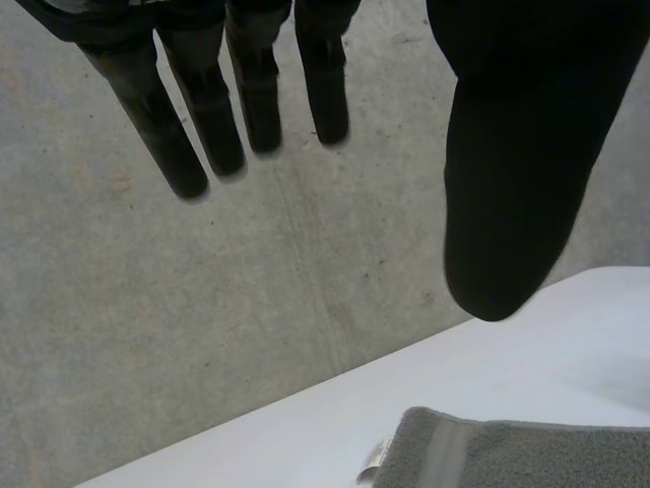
**Question:** please estimate depth for point column 190, row 436
(Unit: metres)
**Answer:** Depth: 0.63 m.

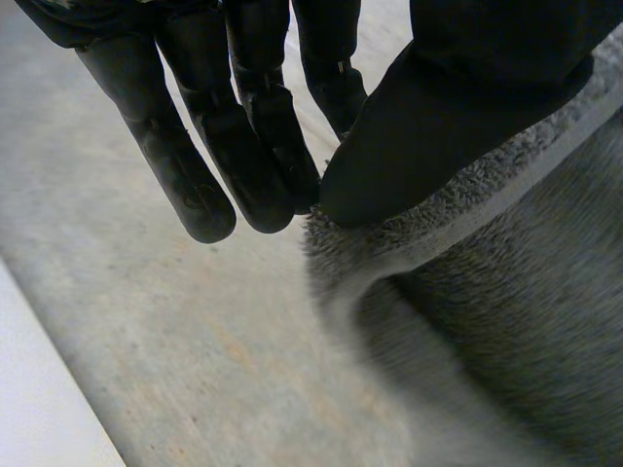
**Question:** please estimate depth for point column 132, row 323
(Unit: metres)
**Answer:** Depth: 0.59 m.

